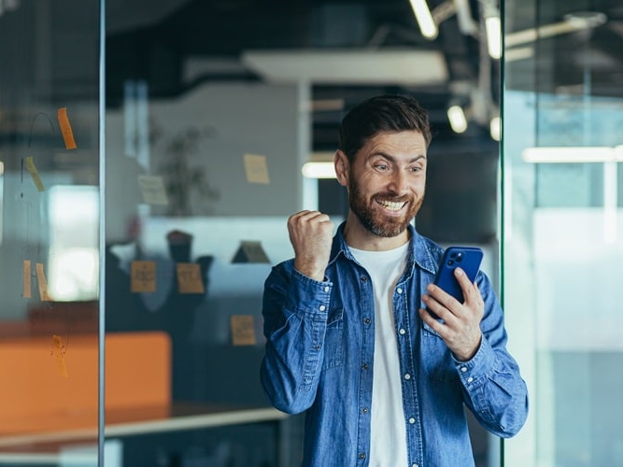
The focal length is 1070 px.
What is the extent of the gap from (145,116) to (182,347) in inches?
82.6

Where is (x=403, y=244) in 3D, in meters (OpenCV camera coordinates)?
(0.17, 0.02, 1.96)

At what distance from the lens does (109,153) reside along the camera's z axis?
6.22 meters

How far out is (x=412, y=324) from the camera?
1.90 metres

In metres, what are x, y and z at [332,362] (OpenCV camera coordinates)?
(0.04, 0.23, 1.91)

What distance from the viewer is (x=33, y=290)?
262cm

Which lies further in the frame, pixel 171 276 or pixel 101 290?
pixel 171 276

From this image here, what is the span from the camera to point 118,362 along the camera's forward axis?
15.8 feet

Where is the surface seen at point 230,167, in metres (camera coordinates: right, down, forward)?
(-0.44, -0.36, 5.87)

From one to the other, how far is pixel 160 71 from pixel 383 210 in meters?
6.36

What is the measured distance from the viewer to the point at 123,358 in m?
4.86

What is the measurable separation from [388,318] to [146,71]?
6.54 metres

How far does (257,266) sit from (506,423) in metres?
3.02

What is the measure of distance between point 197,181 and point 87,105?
3.88m

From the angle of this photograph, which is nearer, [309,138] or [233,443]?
[233,443]

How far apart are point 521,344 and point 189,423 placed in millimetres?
1736

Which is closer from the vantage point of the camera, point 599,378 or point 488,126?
point 599,378

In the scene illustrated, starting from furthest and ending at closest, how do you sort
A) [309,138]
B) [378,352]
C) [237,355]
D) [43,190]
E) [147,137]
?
[309,138] > [147,137] > [237,355] > [43,190] > [378,352]

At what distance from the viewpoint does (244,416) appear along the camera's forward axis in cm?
474

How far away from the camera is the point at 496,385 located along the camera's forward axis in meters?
1.81

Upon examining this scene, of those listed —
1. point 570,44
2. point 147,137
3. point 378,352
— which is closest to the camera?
point 378,352

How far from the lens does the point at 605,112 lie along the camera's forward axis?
329 centimetres

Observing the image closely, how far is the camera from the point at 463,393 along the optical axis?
1843 mm
